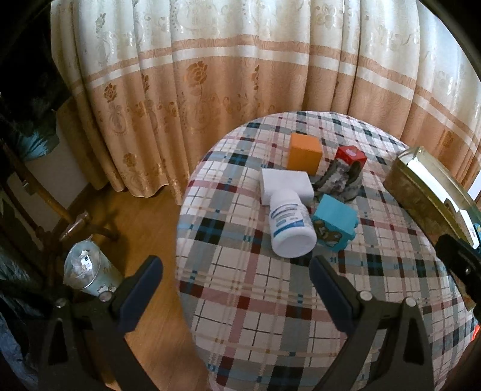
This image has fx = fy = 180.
If the white pill bottle stays put, does the red cube at (349, 154) need a nudge closer to the camera or farther from the camera to meet it?
closer
Would a finger opening of 60 mm be wide enough for the white pill bottle? Answer yes or no.
yes
From where the camera sits, is the teal block at (334, 220) farther or closer than the red cube at (349, 154)?
closer
Which is it in the photo: is the white pill bottle up or down from the orange cube at (304, 156)?
down
How far should the red cube at (349, 154) move left/right, up/down and forward/back, in the camera's frame, to reach where the orange cube at (304, 156) is? In mm, please. A rough figure will do.
left by 72; down by 11; back by 3
Looking at the picture, is the orange cube at (304, 156) down or up from the teal block at (334, 220)? Just say which.
up
